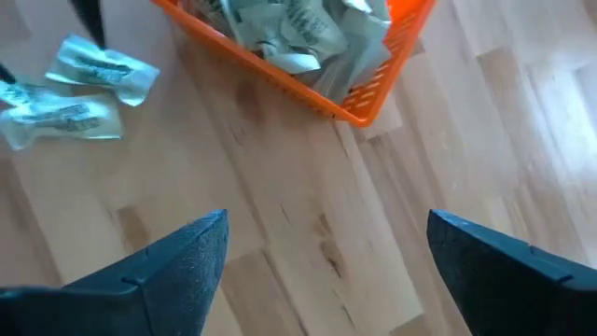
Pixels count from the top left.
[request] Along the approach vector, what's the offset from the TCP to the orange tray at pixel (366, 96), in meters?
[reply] 0.105 meters
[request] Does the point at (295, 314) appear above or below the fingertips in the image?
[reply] below
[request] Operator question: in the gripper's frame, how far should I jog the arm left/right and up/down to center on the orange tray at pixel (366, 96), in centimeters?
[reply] 3.0 centimeters right, then 3.1 centimeters up
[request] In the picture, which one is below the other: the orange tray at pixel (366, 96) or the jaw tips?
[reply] the jaw tips
